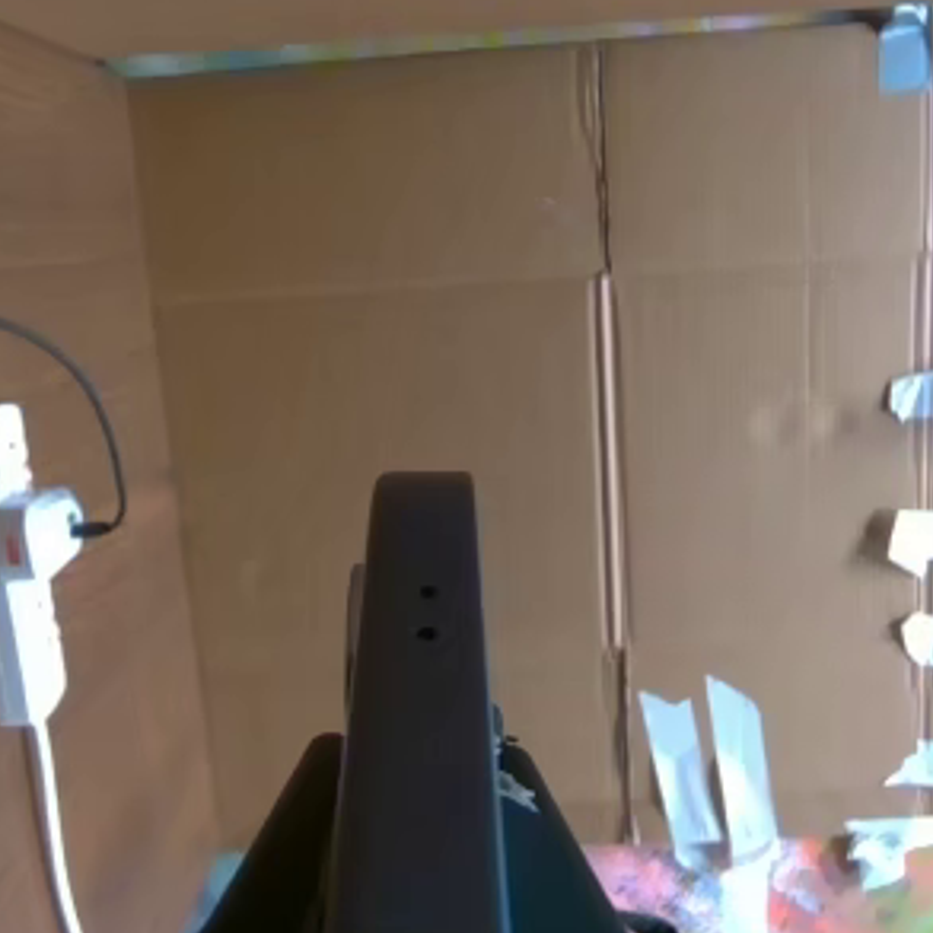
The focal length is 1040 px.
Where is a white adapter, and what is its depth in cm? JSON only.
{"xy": [20, 542], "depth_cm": 62.0}
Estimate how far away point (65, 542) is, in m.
0.649
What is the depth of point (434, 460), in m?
1.017
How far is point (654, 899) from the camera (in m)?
1.088
